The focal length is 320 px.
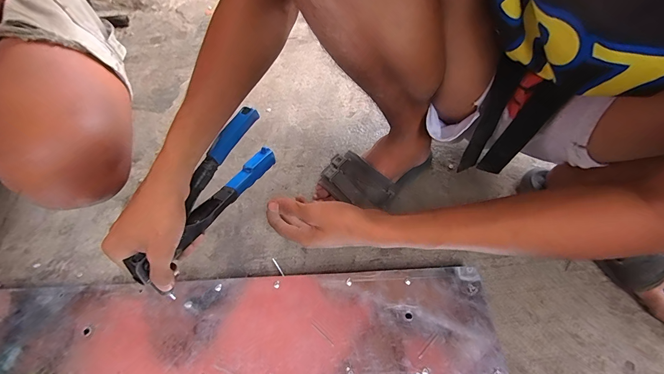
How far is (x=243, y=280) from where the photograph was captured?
436 mm

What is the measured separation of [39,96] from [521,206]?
1.510 ft

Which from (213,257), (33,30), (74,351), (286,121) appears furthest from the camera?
(286,121)

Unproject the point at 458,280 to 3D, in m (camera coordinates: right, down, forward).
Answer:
(0.166, 0.124, 0.426)

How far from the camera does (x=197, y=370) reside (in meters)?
0.374

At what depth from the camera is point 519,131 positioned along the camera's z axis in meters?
0.390

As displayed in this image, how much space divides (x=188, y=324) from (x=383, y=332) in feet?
0.792

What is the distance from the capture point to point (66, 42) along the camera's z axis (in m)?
0.347

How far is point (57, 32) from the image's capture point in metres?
0.346

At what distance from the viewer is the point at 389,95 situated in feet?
1.139

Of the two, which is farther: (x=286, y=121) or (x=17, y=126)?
(x=286, y=121)

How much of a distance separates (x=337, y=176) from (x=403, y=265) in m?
0.166

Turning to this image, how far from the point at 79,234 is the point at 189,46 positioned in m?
0.531

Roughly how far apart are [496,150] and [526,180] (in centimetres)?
16.9

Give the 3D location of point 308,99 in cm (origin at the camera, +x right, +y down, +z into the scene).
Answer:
(-5.1, -18.7, 69.4)

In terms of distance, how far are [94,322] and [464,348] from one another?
45.4 cm

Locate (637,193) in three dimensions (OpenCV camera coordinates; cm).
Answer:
(22.7, 0.5, 24.0)

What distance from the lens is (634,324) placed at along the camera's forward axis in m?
0.423

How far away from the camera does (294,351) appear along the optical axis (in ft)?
1.266

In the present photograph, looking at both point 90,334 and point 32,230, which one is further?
point 32,230

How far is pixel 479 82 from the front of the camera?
1.132 feet

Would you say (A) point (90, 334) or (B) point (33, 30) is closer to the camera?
(B) point (33, 30)

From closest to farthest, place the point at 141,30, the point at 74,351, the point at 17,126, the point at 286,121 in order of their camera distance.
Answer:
the point at 17,126
the point at 74,351
the point at 286,121
the point at 141,30
